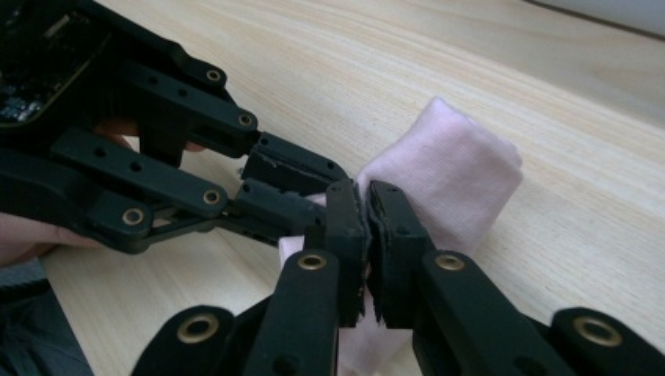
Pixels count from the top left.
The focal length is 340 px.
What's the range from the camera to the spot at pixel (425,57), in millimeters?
The depth is 170 mm.
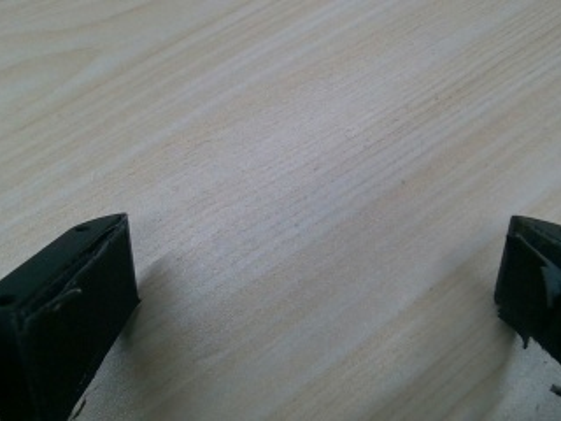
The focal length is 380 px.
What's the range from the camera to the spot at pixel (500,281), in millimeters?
The depth is 90 mm.
